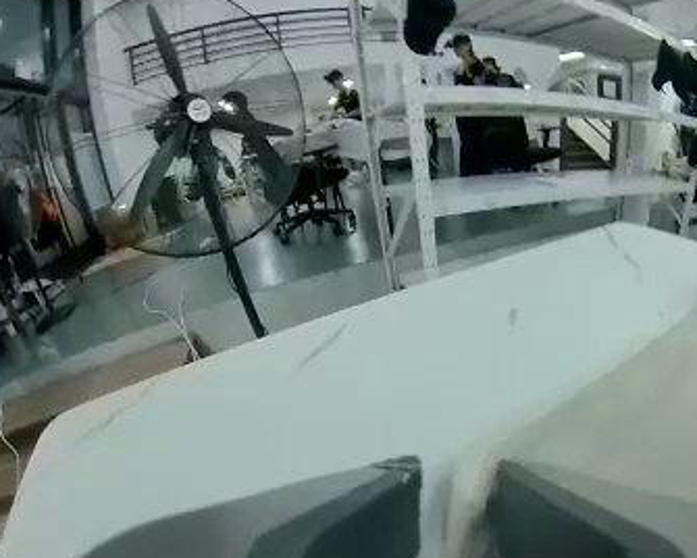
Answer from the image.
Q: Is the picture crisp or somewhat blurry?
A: Somewhat blurry
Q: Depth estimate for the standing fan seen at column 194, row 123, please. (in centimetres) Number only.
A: 83.7
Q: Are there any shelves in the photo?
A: Yes, white metal ones
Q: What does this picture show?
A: A gripper is over a white tabletop in a large indoor workspace, with a fan, metal shelving, chairs and people in the background.
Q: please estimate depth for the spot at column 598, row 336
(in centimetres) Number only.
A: 16.5
